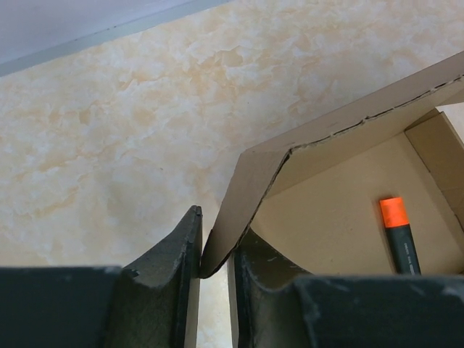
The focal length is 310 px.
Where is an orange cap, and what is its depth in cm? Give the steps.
Location: (393, 206)
Edge pixels: (391, 199), (397, 226)
Apparent span = sqrt((397 - 391)^2 + (226 - 199)^2) = 28 px
True span: about 3.1 cm
Distance from the camera = focal length * true span / apparent span = 310 * 3.1 / 28 = 34.3 cm
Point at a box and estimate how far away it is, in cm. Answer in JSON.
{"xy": [380, 150], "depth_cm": 39.2}
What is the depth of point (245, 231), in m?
0.105
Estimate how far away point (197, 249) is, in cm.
10.7
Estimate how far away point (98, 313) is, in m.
0.031
